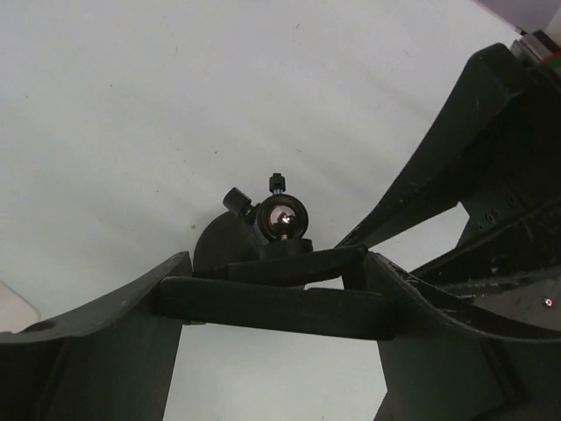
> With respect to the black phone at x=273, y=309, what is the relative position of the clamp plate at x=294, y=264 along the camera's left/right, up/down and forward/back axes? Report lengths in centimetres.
right: 0.8 cm / up: 0.6 cm / forward: 5.1 cm
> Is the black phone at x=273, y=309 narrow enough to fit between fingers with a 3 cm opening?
yes
